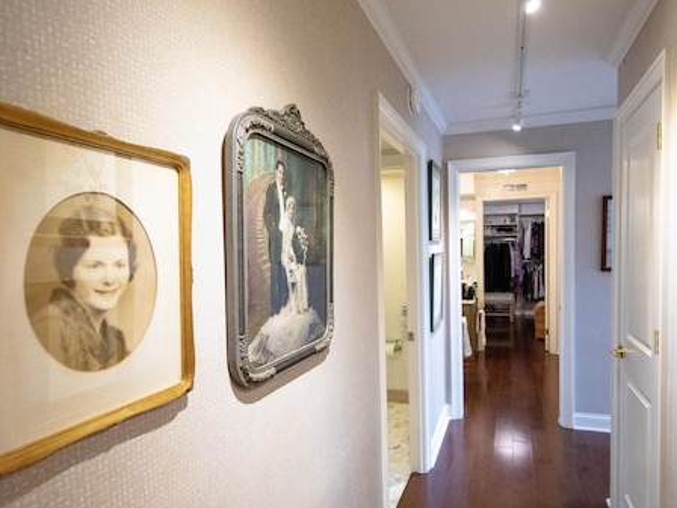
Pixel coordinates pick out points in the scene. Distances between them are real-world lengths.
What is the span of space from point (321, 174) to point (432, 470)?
2.35 metres

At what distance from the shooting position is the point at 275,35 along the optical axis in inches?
44.9

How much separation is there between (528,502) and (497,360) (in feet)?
10.4

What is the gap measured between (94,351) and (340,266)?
36.0 inches

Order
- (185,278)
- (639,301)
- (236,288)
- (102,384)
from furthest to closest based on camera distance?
(639,301), (236,288), (185,278), (102,384)

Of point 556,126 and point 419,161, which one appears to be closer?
point 419,161

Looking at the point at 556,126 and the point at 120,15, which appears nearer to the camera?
the point at 120,15

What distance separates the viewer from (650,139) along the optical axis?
1.71 meters

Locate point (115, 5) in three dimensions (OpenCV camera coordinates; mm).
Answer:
(-330, -373, 705)

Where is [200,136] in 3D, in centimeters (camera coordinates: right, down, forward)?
(-26, -23, 88)

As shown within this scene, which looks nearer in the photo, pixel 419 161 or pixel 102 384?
pixel 102 384

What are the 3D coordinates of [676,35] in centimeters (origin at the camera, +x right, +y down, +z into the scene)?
(120, -78, 143)

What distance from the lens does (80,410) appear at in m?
0.61

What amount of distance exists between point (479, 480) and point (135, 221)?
8.95 ft

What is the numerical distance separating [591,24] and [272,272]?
6.60ft

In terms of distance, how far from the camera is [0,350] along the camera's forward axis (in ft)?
1.74

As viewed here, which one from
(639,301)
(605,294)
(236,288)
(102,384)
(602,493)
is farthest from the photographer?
(605,294)

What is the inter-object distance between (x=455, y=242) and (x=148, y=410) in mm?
3250

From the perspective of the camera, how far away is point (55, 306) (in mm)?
591

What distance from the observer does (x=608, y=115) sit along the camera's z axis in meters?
3.12

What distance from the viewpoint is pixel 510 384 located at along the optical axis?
4385 mm

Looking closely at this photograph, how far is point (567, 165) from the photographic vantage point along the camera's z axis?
10.6 ft

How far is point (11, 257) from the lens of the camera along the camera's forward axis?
0.55 metres
